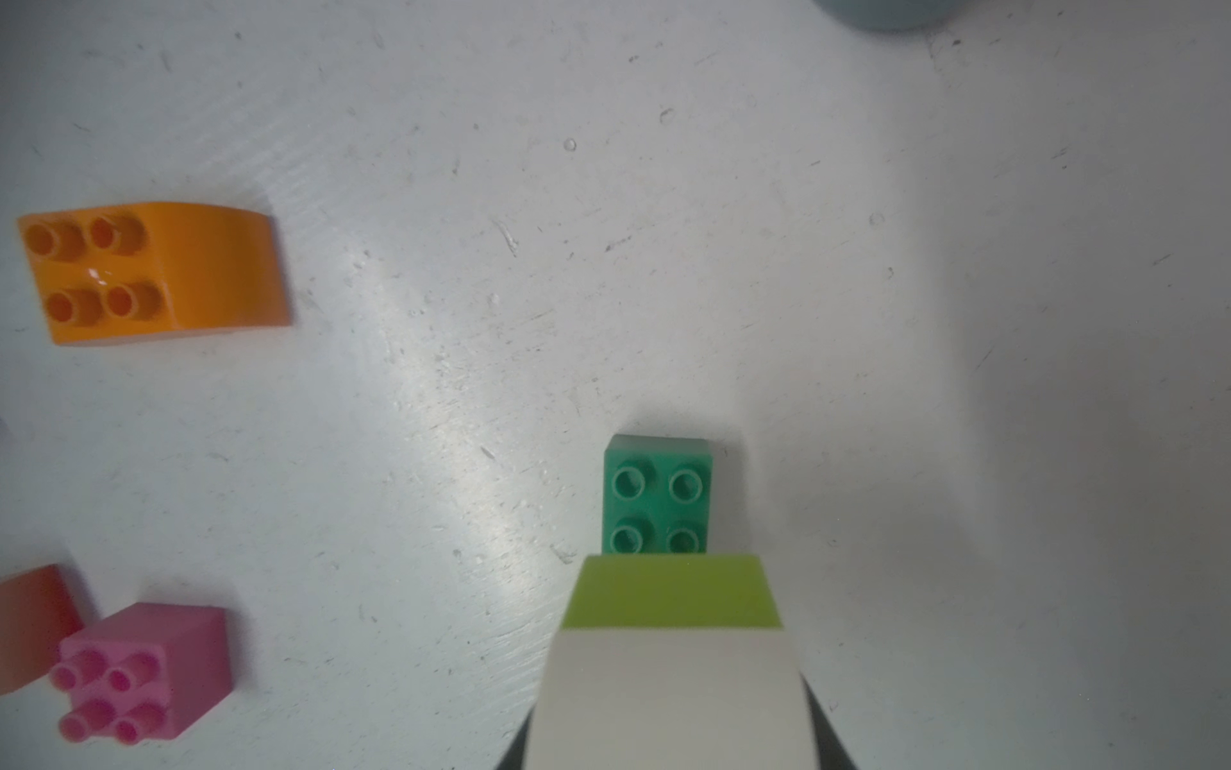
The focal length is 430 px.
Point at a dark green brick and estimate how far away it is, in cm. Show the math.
Position in the image: (656, 496)
Edges: (603, 494), (710, 496)
Size in the image = sqrt((710 - 603)^2 + (496 - 494)^2) = 107 px
True size ≈ 3.1 cm
Distance from the camera = focal length * true size / size in the image = 430 * 3.1 / 107 = 12.5 cm
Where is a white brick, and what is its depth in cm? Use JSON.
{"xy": [673, 693], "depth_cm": 5.7}
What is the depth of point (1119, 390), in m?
0.140
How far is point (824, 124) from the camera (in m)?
0.128
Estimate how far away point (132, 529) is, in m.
0.145
